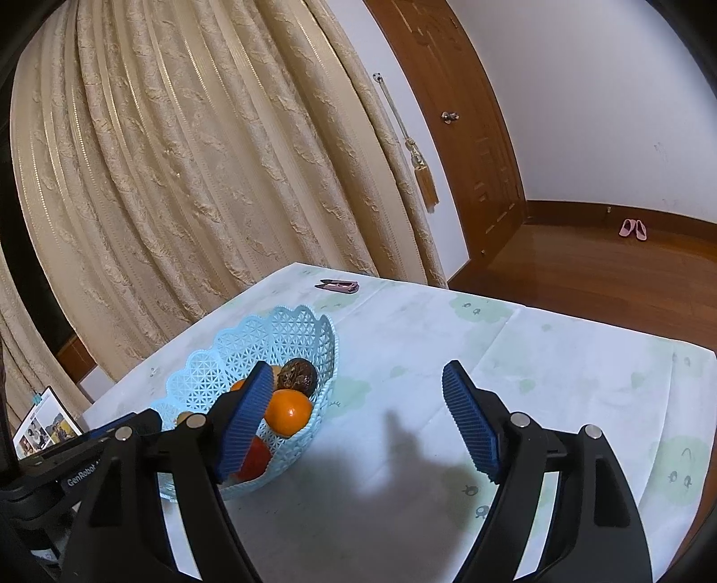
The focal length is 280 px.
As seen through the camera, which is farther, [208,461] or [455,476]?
[455,476]

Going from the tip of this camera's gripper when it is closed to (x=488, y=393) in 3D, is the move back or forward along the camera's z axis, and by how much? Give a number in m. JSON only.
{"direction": "back", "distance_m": 0.045}

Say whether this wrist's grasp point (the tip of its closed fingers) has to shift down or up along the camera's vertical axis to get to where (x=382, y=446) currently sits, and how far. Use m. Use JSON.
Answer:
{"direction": "down", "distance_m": 0.063}

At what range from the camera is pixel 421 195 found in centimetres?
113.5

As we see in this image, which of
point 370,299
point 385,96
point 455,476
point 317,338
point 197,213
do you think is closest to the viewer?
point 455,476

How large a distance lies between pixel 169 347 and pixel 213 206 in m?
0.364

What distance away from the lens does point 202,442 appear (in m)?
0.062

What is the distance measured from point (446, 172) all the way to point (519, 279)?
746 mm

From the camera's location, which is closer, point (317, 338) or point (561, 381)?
point (561, 381)

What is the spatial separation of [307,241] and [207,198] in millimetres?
328

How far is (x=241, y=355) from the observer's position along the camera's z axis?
0.285 m

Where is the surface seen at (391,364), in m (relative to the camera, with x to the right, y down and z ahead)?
(0.030, 0.059, 0.226)

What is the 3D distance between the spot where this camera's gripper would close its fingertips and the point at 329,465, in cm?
8.8

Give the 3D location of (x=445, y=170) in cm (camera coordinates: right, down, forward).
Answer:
(46.2, -64.1, 127.2)

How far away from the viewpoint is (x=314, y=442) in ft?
0.599

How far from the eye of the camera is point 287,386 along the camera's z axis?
21.6 centimetres

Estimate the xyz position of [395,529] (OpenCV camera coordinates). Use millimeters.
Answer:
(22, 126, 106)

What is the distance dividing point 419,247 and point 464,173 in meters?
0.745

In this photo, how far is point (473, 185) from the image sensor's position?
56.37 inches

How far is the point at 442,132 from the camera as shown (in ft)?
4.034

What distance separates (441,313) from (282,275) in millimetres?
389

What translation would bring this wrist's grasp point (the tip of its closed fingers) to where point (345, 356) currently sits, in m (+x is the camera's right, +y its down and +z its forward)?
(-0.011, 0.023, 0.132)

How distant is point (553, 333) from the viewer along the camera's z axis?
0.561 ft

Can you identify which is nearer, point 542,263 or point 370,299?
point 370,299

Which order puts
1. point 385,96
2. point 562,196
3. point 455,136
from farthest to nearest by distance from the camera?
point 562,196, point 455,136, point 385,96

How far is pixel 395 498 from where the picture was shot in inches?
4.89

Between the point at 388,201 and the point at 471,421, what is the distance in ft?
2.906
